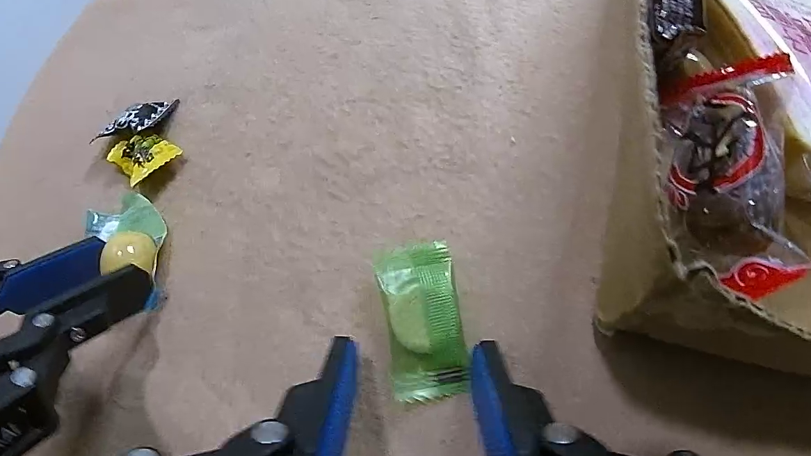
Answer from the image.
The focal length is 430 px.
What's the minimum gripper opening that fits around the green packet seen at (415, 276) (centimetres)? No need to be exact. 2 centimetres
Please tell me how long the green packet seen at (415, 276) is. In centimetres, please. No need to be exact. 4 centimetres
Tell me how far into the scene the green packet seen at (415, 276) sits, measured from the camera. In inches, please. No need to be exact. 5 inches
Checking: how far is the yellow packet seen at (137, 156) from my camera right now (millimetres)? 151 millimetres
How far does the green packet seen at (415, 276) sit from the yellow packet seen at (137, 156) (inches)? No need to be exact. 5 inches
